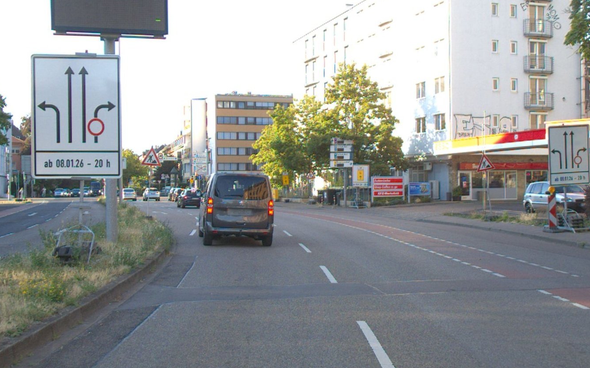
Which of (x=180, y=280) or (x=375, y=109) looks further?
(x=375, y=109)

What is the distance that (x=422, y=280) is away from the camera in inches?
468

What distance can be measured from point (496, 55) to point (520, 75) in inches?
103

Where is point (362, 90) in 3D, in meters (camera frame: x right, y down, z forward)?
(5.33, -7.05, 56.48)

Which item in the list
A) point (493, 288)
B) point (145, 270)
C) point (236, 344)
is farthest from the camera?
point (145, 270)

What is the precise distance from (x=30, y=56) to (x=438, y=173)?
4702cm

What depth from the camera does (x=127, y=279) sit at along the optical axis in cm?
1048

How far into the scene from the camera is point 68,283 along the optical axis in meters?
8.59

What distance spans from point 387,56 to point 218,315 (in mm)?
57597

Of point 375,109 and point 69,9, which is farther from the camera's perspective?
point 375,109

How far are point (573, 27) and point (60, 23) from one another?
13055 millimetres

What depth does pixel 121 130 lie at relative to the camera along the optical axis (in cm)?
1221

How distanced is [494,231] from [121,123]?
16504 mm

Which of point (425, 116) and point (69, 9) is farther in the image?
point (425, 116)

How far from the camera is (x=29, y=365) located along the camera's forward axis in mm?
5943

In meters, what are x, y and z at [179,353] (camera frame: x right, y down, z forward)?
(-1.10, 1.53, 6.73)

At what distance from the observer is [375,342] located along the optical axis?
706 centimetres

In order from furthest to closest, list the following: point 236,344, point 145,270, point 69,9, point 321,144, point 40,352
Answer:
point 321,144 > point 69,9 > point 145,270 > point 236,344 > point 40,352

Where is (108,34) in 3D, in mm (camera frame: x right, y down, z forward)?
(-4087, -3131, 15637)

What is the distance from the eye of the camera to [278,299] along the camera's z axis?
9.85 m

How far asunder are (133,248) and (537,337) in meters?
8.59

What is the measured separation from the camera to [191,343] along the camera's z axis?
6.89m

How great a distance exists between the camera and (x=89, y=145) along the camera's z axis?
12.2m
